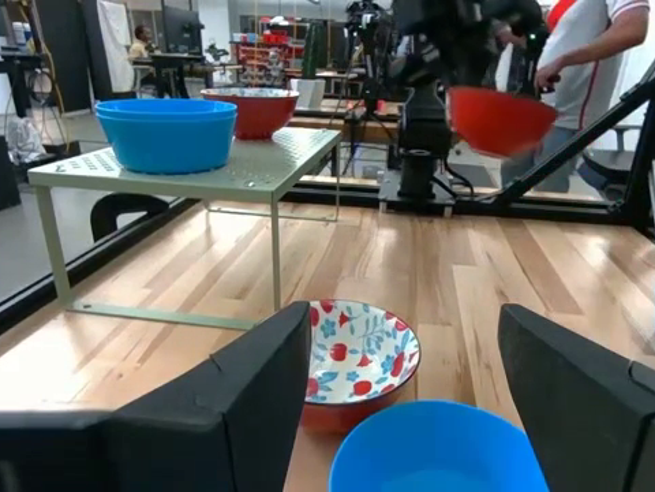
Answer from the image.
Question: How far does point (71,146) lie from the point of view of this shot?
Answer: about 429.6 centimetres

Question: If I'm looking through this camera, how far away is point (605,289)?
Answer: about 49.1 centimetres

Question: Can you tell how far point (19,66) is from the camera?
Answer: about 374.6 centimetres

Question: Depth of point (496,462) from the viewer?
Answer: about 24.5 centimetres

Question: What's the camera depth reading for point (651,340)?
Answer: about 39.4 centimetres

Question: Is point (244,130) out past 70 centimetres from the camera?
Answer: no

